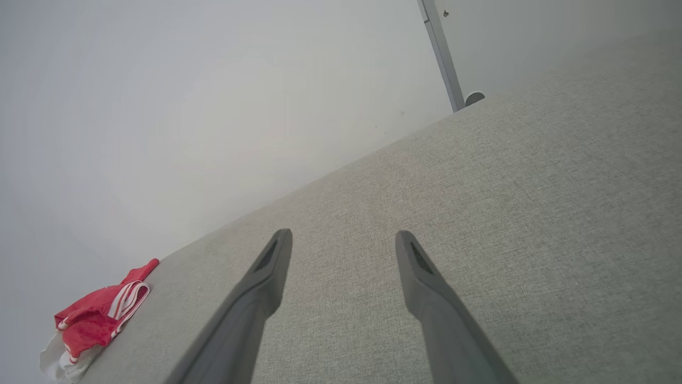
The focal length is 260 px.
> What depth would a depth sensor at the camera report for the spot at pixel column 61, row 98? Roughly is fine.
The spot at pixel column 61, row 98 sits about 60 cm away.
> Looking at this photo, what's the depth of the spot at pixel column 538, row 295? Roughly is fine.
Close to 15 cm.
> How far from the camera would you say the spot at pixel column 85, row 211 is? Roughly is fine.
Somewhere near 82 cm.
